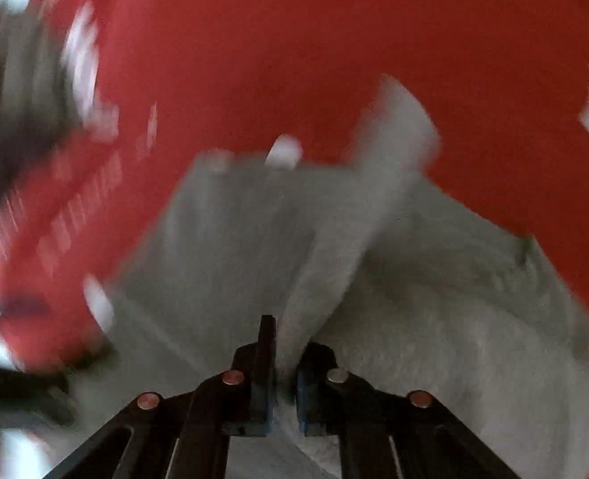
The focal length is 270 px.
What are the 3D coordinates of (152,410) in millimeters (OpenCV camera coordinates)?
(-39, 47, 58)

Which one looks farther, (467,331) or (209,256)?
(209,256)

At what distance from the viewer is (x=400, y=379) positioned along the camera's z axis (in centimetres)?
12.8

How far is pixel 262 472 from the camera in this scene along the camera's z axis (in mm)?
106

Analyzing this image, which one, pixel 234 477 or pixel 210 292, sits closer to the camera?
pixel 234 477

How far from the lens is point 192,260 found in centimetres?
17.9

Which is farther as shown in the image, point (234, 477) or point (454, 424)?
point (234, 477)

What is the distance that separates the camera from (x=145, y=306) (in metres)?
0.162

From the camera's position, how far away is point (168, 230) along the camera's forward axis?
194 mm

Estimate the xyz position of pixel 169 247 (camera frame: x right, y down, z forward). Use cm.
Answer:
(-9.2, 0.6, 18.7)

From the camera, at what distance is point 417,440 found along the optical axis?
0.048 metres

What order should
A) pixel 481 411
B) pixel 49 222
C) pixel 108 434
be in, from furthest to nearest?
pixel 49 222 → pixel 481 411 → pixel 108 434

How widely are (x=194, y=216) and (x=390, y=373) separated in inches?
6.68

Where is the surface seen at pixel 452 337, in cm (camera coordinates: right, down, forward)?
(9.2, 5.4, 13.1)

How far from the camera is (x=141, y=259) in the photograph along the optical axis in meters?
0.186

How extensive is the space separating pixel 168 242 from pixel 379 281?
0.151m

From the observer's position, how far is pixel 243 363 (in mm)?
84

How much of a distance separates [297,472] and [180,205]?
0.654ft

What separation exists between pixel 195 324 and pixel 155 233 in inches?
3.39

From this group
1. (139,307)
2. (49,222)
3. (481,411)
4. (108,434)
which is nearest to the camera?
(108,434)

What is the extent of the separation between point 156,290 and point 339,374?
0.144 m

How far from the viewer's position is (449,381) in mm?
121
